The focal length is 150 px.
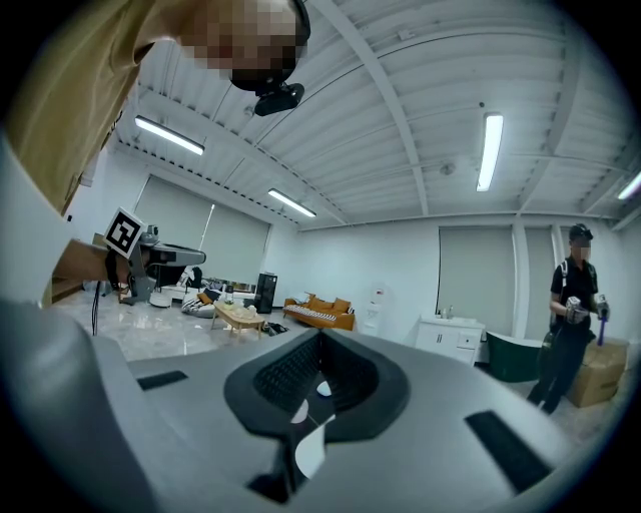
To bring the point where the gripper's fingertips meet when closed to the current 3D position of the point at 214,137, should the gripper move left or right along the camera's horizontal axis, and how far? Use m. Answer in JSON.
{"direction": "left", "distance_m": 1.374}

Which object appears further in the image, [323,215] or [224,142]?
[323,215]

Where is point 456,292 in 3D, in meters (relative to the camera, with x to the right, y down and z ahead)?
(2.383, 0.643, 2.058)

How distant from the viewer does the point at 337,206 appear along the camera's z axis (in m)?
3.293

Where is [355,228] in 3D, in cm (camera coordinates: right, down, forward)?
(89.4, -64.2, 364.3)

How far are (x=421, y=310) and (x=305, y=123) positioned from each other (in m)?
3.306

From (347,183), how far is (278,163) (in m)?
1.171

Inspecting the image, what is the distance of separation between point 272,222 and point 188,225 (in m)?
2.220

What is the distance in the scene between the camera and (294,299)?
151.95 inches

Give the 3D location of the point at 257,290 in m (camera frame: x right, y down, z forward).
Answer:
(-1.622, 0.937, 3.833)

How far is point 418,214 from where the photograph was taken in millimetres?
2551

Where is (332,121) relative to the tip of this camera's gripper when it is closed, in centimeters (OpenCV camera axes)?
(15.2, -150.5, 122.8)

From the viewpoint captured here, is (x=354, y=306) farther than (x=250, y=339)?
Yes

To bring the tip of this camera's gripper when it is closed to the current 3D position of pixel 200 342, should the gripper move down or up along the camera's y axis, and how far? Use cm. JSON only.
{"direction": "down", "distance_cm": 108.4}

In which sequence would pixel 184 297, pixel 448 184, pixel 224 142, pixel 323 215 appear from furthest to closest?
pixel 323 215 → pixel 184 297 → pixel 448 184 → pixel 224 142

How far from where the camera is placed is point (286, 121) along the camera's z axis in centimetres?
138.8

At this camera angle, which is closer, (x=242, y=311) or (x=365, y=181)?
(x=242, y=311)

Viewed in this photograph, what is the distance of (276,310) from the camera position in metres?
4.183

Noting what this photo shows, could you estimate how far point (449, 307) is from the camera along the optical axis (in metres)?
2.076

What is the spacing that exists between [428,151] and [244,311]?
314.5cm

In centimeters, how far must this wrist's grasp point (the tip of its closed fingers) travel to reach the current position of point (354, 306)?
335.0

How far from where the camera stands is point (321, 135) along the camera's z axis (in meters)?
1.549

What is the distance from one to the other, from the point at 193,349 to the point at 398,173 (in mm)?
3554

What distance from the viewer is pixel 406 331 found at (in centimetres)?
239.1

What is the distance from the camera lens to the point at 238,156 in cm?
206.7

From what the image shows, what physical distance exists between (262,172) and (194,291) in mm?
2848

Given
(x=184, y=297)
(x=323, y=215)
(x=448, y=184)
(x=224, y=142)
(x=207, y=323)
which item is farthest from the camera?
(x=323, y=215)
